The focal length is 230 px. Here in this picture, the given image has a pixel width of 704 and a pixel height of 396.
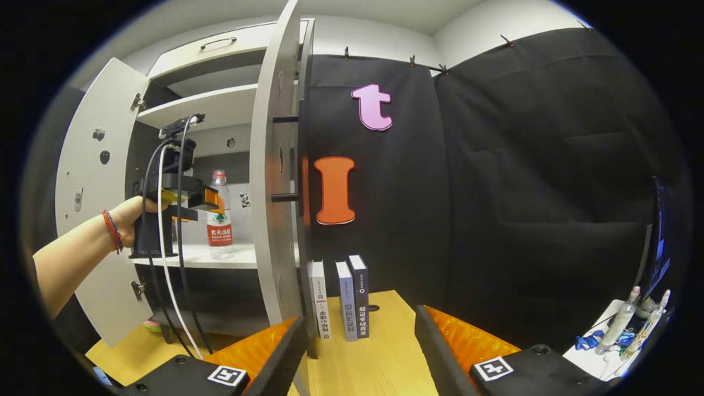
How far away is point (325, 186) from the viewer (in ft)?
3.03

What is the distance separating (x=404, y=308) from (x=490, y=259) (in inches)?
18.01

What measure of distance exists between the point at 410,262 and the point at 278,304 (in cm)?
89.3

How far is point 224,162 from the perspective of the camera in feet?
2.36

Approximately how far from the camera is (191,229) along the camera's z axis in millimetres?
673

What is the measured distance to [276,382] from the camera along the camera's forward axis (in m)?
0.06

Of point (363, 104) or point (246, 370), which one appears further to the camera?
point (363, 104)

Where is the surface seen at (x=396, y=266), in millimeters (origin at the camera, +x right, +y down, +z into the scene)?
(207, 356, 977)

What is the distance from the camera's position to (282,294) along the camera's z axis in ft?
0.74

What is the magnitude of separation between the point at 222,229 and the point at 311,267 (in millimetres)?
257

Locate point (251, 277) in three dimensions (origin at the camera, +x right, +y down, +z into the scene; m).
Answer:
(-0.396, 0.341, 0.757)

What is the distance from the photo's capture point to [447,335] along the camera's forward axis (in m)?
0.09

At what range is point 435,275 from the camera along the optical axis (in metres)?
1.00

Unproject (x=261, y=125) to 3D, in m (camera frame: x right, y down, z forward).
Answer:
(-0.087, -0.082, 0.197)

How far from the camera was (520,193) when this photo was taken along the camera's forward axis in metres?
0.72

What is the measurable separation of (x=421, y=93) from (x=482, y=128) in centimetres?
38.2

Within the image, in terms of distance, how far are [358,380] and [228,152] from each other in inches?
35.93

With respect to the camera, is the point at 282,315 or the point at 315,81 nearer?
the point at 282,315

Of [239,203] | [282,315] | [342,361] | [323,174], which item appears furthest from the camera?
[323,174]

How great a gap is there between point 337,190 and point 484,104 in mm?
831

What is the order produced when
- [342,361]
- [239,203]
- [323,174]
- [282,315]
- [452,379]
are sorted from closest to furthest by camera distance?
[452,379], [282,315], [342,361], [239,203], [323,174]

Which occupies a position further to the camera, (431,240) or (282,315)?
(431,240)

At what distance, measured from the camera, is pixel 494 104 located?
79.3 centimetres
